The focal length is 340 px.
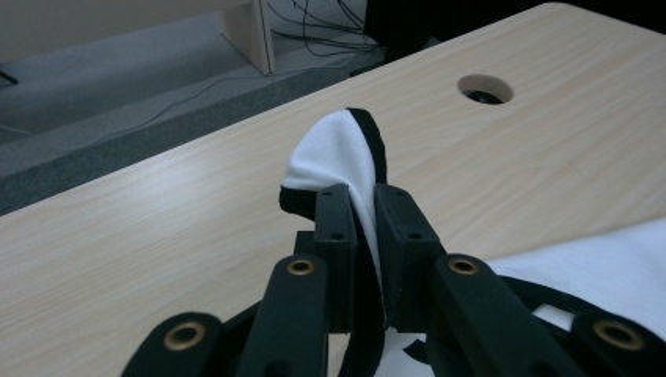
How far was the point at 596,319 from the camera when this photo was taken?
0.057 m

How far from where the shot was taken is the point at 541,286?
0.575 feet

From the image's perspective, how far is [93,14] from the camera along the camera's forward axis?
3.563 feet

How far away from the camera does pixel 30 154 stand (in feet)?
4.067

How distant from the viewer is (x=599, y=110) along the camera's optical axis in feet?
0.950

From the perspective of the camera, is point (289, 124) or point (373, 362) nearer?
point (373, 362)

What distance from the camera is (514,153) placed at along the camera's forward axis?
0.835 ft

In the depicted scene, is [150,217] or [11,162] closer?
[150,217]

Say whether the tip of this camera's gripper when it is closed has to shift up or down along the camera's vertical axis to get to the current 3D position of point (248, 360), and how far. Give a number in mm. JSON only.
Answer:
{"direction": "down", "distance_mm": 17}

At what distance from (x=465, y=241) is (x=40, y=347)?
0.228m

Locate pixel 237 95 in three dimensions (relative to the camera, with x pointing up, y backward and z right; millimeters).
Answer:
(421, -1529, -426)

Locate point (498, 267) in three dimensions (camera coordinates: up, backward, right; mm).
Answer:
(-44, -189, 92)

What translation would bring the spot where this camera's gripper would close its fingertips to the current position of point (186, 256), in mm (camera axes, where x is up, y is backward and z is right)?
(-32, -82, -94)

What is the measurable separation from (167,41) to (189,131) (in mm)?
780

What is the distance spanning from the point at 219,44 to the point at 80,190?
5.939ft

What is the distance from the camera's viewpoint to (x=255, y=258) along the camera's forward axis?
0.195 metres

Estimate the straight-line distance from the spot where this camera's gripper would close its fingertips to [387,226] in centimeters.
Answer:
2.8

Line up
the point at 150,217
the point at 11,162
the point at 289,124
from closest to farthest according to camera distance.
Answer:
the point at 150,217
the point at 289,124
the point at 11,162

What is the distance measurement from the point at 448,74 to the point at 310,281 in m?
0.313

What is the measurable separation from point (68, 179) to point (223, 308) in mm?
1316

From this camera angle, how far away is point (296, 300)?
2.38 inches

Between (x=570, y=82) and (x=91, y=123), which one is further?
(x=91, y=123)

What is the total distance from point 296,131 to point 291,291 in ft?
0.717

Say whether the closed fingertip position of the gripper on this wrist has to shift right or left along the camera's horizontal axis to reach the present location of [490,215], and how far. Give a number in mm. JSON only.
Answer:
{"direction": "right", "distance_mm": 91}

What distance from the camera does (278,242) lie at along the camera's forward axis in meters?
0.202

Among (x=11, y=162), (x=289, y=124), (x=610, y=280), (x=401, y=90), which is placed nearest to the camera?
(x=610, y=280)

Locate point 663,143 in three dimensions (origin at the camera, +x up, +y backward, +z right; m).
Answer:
(0.035, -0.263, 0.256)
